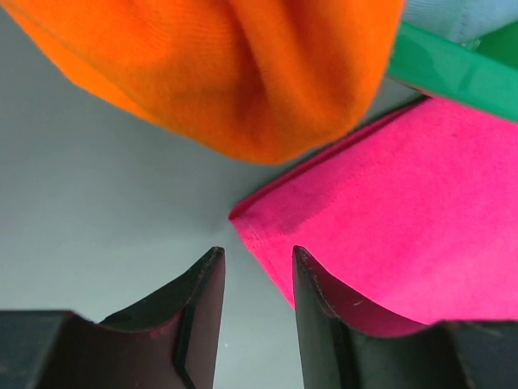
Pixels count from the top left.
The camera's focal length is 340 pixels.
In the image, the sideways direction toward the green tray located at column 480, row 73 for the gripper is right.
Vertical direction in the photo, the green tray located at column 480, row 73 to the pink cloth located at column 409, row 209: down.
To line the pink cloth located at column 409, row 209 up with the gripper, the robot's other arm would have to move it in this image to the left.
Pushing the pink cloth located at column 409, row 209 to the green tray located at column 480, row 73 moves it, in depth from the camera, closer
